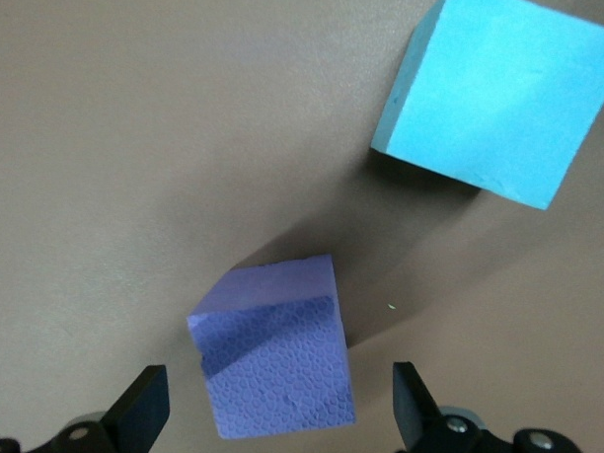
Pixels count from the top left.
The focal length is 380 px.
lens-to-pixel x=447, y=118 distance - 13 cm
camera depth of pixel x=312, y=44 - 18 cm
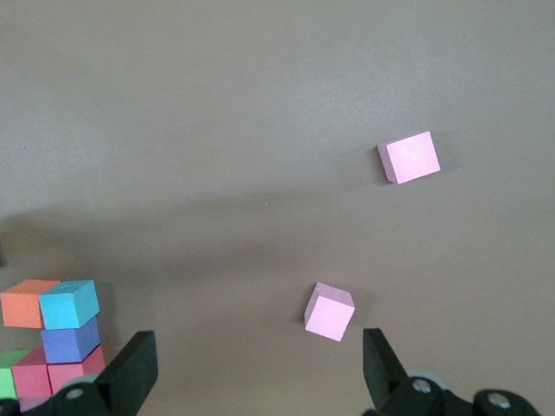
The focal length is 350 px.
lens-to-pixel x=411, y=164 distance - 49 cm
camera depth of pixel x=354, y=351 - 61 cm
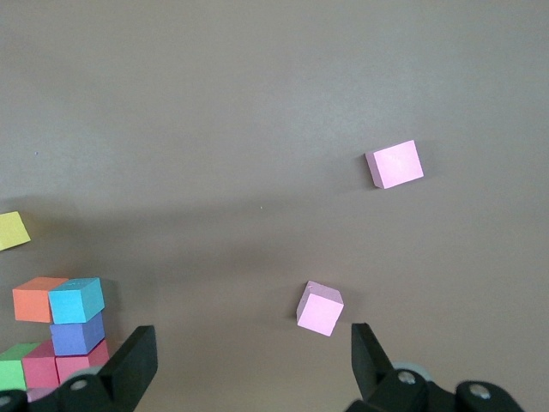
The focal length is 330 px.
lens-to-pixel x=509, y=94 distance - 53 cm
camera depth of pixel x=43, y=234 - 62 cm
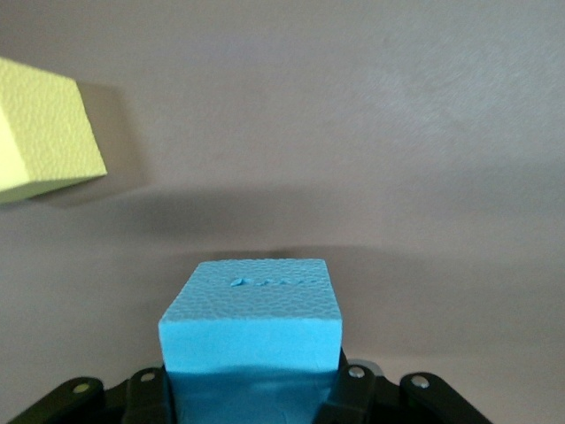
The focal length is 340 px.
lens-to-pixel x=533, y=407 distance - 21 cm
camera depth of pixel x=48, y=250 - 23 cm
